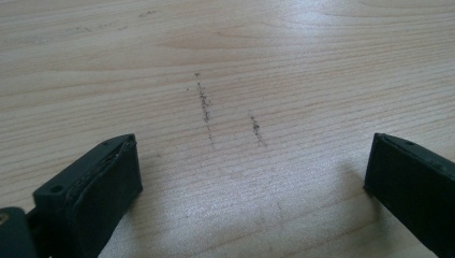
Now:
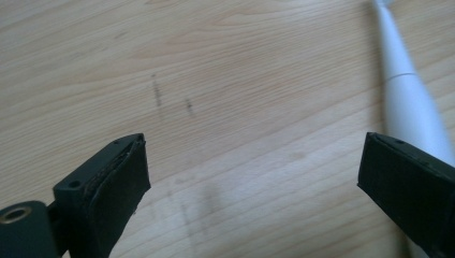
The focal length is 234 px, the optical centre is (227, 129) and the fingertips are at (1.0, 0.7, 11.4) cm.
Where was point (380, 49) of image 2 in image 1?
out of view
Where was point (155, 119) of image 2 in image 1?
[200, 141]
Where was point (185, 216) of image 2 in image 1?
out of view
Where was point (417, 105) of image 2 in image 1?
out of view
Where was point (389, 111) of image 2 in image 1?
out of view
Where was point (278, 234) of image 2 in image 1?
out of view
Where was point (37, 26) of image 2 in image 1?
out of view
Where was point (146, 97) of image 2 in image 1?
[186, 104]
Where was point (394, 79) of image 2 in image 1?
out of view
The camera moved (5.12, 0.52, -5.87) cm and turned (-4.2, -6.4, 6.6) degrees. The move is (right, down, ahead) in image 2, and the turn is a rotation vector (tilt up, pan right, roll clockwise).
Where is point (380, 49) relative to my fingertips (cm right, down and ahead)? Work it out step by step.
Match in image 1: out of view, so can't triangulate
Estimated depth ≈ 15.6 cm
Right of the camera = (x − centre x) × depth / focal length = (380 − 227) × 15.6 / 234 = 10.2 cm
Down from the camera = (y − centre y) × depth / focal length = (49 − 129) × 15.6 / 234 = -5.3 cm
From the fingertips = (right, down, depth) − fingertips = (10.2, -5.3, 15.6) − (1.0, 0.7, 11.4) = (9.2, -6.0, 4.2) cm
Between the fingers? no
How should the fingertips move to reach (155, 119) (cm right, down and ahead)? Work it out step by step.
Match in image 1: (200, 141)
Lens distortion: small
Without the rotation = (200, 141) rotated by (4.2, 6.4, -6.6) degrees = (227, 125)
Disparity in x = 227 − 155 = 72 px
Pixels from centre = 227 − 227 = 0 px
Depth = (focal length × move right − pixels from centre × move ahead) / disparity = (234 × 5.12 − 0 × (-5.87)) / 72 = (1198.08 − 0) / 72 = 1198.08 / 72 = 16.6 cm
Right of the camera = (x − centre x) × depth / focal length = (155 − 227) × 16.6 / 234 = -5.1 cm
Down from the camera = (y − centre y) × depth / focal length = (119 − 129) × 16.6 / 234 = -0.7 cm
From the fingertips = (right, down, depth) − fingertips = (-5.1, -0.7, 16.6) − (1.0, 0.7, 11.4) = (-6.1, -1.4, 5.2) cm
Between the fingers? no
